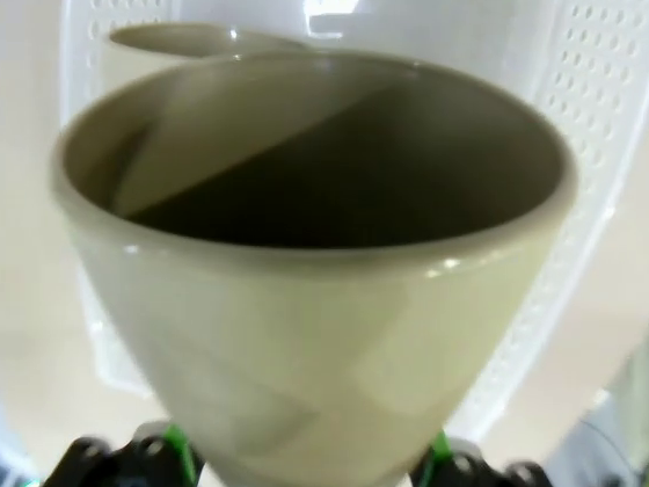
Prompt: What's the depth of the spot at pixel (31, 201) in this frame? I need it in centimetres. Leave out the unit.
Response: 23.3

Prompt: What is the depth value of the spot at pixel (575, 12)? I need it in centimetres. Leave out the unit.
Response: 16.2

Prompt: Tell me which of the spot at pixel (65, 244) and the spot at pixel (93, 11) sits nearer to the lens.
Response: spot at pixel (93, 11)

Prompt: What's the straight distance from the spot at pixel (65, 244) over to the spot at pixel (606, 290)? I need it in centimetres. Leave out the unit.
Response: 37.2

